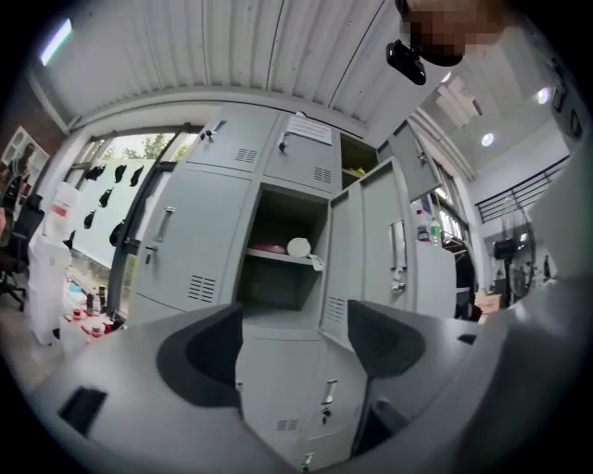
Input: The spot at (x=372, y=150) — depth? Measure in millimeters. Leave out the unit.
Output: 670
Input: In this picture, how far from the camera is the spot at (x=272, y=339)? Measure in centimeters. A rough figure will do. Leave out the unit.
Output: 31
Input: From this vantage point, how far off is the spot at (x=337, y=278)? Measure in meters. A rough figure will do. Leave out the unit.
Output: 0.37
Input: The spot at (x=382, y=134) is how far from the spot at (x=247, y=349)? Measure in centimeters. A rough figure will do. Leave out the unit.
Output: 202
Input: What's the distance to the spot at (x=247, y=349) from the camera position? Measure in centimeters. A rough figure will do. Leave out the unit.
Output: 29
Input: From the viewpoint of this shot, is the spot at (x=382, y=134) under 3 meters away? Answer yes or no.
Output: yes
